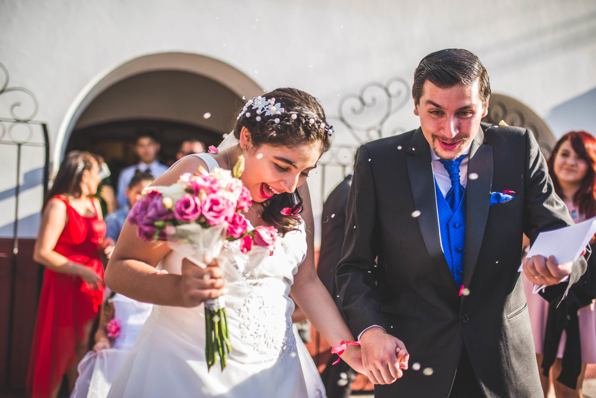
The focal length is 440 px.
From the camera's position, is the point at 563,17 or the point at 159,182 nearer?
the point at 159,182

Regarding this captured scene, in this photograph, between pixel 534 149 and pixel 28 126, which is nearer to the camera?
pixel 534 149

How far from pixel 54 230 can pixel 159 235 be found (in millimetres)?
3024

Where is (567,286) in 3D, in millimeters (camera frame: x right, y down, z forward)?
(1040, 336, 1691)

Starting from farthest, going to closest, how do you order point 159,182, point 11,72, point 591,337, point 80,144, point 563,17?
1. point 80,144
2. point 563,17
3. point 11,72
4. point 591,337
5. point 159,182

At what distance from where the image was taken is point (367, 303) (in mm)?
1812

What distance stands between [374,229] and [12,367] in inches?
159

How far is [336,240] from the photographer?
11.1 ft

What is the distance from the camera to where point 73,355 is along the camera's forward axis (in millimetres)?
3793

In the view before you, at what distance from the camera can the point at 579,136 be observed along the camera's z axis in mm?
3568

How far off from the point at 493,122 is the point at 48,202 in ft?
17.2

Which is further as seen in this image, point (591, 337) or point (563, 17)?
point (563, 17)

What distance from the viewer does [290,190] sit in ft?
5.56

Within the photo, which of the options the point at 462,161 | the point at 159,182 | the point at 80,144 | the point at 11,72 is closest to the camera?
the point at 159,182

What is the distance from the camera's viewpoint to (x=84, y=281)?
12.6 feet

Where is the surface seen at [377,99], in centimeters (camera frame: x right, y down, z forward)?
(91, -115, 502)

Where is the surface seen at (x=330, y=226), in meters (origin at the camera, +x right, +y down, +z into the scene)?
(0.25, 0.21, 3.40)

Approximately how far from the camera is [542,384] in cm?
353

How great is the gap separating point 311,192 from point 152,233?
163 cm

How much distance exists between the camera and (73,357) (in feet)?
12.5

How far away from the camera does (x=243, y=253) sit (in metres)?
1.43

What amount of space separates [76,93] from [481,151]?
12.7 feet

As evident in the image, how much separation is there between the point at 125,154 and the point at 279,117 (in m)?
7.09
